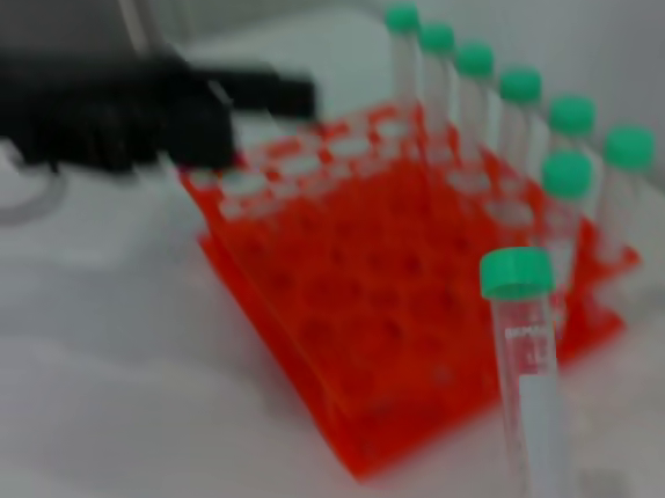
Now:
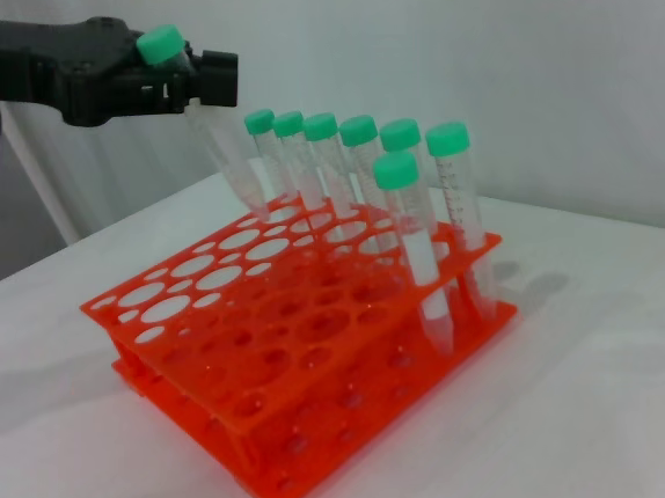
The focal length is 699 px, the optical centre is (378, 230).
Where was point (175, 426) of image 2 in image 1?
[254, 332]
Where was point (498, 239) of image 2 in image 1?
[636, 257]
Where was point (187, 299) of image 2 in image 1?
[289, 205]
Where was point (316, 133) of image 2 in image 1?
[468, 66]
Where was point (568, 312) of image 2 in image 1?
out of view
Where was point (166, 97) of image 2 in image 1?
moved
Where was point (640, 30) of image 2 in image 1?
out of view
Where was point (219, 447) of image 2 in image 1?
[300, 378]
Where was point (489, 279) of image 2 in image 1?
[608, 286]
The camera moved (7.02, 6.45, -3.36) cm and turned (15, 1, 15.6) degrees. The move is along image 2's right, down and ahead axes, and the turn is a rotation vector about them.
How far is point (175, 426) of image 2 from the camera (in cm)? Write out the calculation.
Match in image 1: (254, 332)
Lens distortion: small
Without the rotation = (254, 332) rotated by (-15, -1, -15.6) degrees = (292, 565)
Parallax in y = 565 - 426 = 139 px
Pixels from centre = 565 - 230 = 335 px
Depth = (focal length * move down - pixels from centre * move ahead) / parallax = (699 * 6.45 - 335 * (-3.36)) / 139 = (4508.55 - (-1125.6)) / 139 = 5634.15 / 139 = 40.5 cm
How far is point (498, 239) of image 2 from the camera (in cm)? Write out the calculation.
Match in image 1: (636, 257)
Lens distortion: small
Without the rotation = (636, 257) rotated by (-15, -1, -15.6) degrees = (653, 371)
Parallax in x = 653 - 498 = 155 px
Pixels from centre = 653 - 378 = 275 px
Depth = (focal length * move right - pixels from centre * move ahead) / parallax = (699 * 7.02 - 275 * (-3.36)) / 155 = (4906.98 - (-924)) / 155 = 5830.98 / 155 = 37.6 cm
